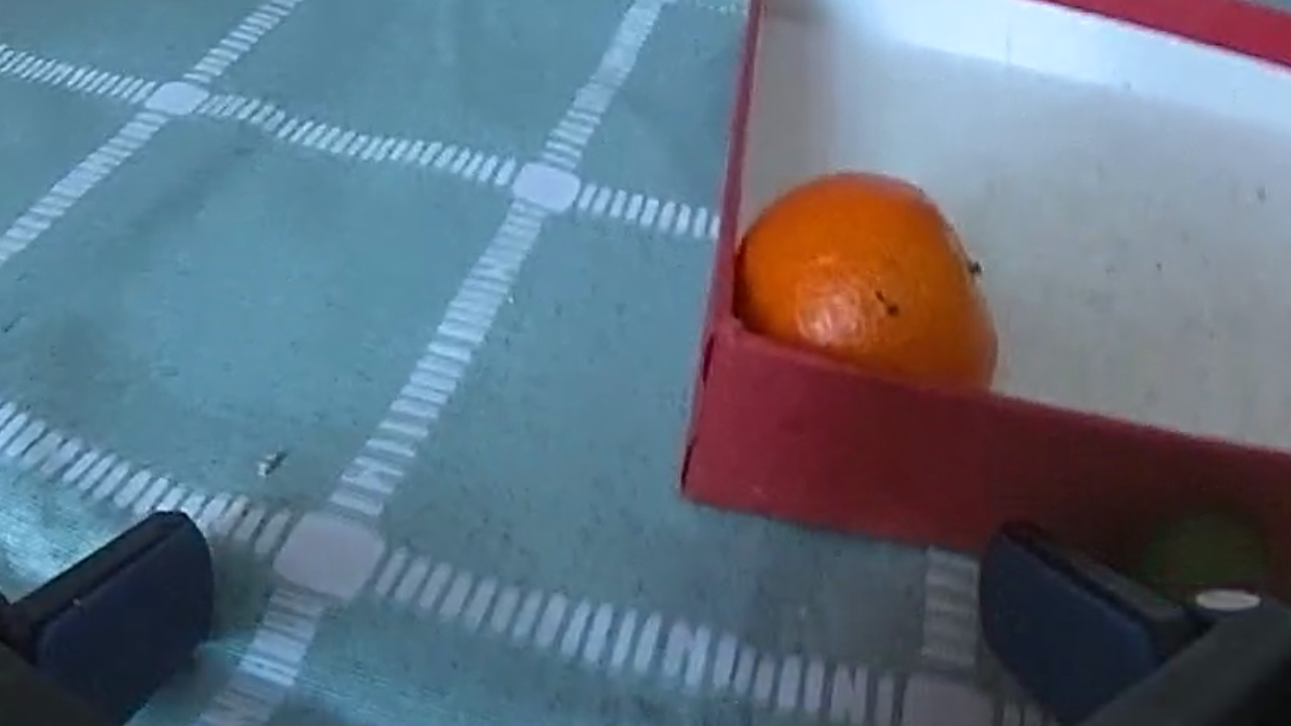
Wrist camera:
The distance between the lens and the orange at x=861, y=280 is 15.7 cm.
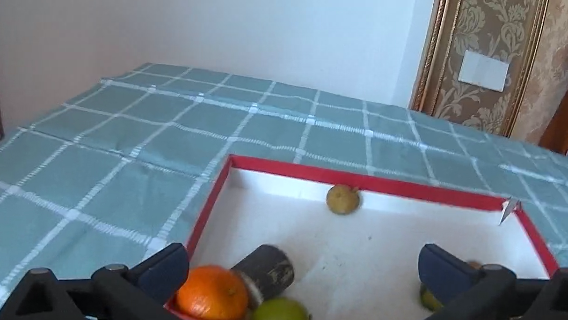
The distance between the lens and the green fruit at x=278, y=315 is 18.3 cm.
